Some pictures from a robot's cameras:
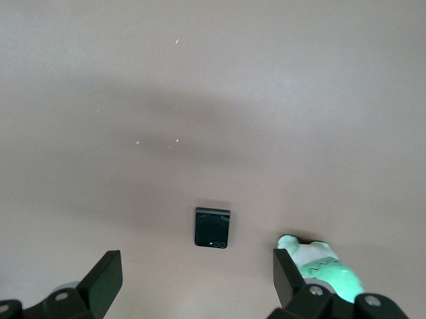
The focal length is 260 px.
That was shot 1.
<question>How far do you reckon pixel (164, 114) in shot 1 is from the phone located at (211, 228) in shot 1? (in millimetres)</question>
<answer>Roughly 250 mm.</answer>
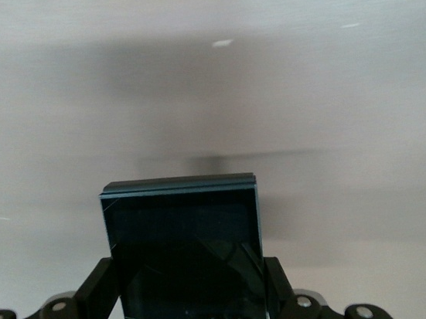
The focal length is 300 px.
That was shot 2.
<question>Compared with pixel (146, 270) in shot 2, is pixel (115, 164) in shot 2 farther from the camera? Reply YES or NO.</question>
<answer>YES.</answer>
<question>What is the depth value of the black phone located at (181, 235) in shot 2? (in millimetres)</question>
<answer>Roughly 127 mm.</answer>
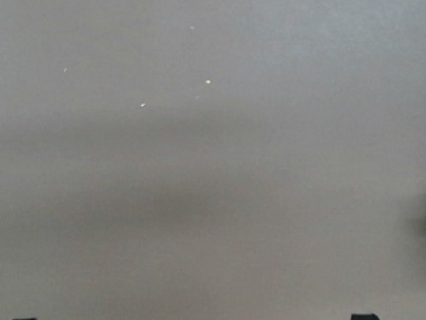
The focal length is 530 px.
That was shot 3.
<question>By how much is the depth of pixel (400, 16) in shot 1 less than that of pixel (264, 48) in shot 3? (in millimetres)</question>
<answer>167 mm.</answer>
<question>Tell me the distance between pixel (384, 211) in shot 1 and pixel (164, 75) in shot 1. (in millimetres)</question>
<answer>Roughly 499 mm.</answer>
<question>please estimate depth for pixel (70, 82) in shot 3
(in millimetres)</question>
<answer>Roughly 612 mm.</answer>
